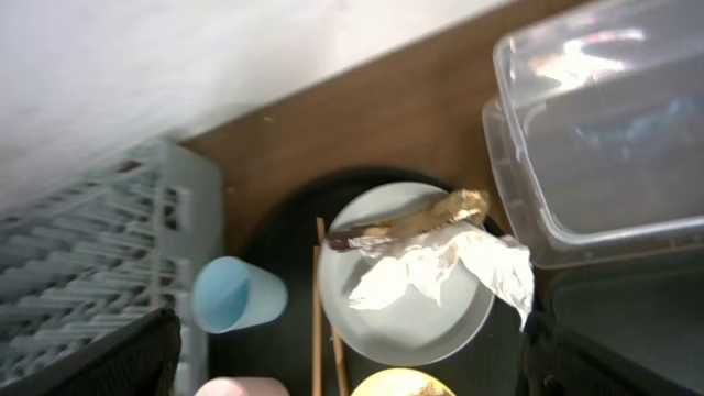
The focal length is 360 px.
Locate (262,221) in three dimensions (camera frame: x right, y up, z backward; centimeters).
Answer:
(-11.2, -3.2, -46.3)

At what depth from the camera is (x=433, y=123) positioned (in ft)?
1.417

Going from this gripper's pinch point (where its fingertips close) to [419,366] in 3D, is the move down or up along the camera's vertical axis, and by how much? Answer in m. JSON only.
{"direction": "down", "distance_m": 0.132}

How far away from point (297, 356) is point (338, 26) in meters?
0.398

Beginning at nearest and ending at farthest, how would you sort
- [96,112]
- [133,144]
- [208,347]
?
[208,347]
[96,112]
[133,144]

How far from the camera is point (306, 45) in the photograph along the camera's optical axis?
464 mm

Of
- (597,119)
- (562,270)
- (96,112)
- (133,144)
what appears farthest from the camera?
(133,144)

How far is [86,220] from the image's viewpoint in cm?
53.1

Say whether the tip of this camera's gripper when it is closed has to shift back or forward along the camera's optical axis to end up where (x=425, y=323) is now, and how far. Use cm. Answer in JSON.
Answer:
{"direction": "forward", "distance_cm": 26.5}

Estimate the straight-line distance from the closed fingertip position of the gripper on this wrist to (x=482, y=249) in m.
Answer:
0.251

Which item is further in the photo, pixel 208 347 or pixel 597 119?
pixel 208 347

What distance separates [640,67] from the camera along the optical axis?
0.352 m

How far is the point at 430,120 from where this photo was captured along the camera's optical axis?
1.427 feet

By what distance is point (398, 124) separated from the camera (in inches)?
17.77

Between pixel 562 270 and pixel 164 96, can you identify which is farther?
pixel 164 96

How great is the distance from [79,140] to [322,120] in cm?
40.2

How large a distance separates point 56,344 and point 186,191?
341mm

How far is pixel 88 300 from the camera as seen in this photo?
0.520m

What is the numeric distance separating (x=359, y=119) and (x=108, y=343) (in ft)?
1.422

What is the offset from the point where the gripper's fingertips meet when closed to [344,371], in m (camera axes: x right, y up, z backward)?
(-0.004, -0.150, -0.282)

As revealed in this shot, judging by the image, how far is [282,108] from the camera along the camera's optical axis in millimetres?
540

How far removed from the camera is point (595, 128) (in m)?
0.353

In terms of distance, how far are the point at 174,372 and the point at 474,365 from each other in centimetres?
30.9

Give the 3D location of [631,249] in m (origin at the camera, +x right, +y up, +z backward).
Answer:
(0.247, -0.045, -0.308)

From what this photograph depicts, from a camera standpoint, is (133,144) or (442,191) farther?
(133,144)

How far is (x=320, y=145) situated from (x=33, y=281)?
0.490m

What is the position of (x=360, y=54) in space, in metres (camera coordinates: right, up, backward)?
(0.016, 0.196, -0.491)
